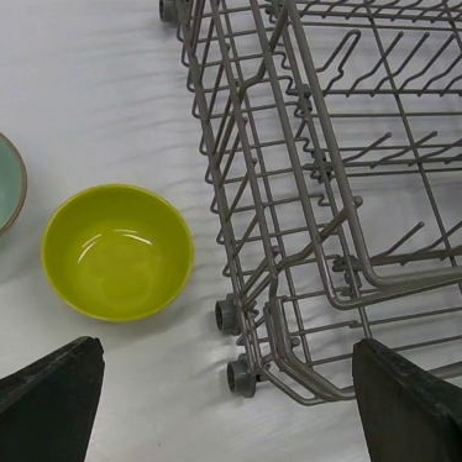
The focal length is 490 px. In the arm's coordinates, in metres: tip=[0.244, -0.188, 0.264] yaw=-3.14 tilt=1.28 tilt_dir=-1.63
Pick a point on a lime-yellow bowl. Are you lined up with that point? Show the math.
Lime-yellow bowl: pixel (116, 242)
Spot straight below the gripper: (167, 433)
Gap right in the picture ≈ -0.053 m
Gap up in the picture ≈ 0.154 m
Picture right, in the arm's axes = (cos(yaw), sin(yaw)) = (cos(-3.14), sin(-3.14)) = (-1.000, -0.002)
Picture up, in the arm's axes = (-sin(yaw), cos(yaw)) = (0.002, -1.000)
Move = gap right × picture right + gap up × picture up = -0.053 × (-1.000, -0.002) + 0.154 × (0.002, -1.000) = (0.053, -0.154) m
Goal = tip + move = (0.244, -0.188) + (0.053, -0.154) = (0.297, -0.342) m
Distance to move = √(0.053² + (-0.154)²) = 0.163 m
Lined up (within 0.02 m)? 0.163 ≥ 0.02, so no
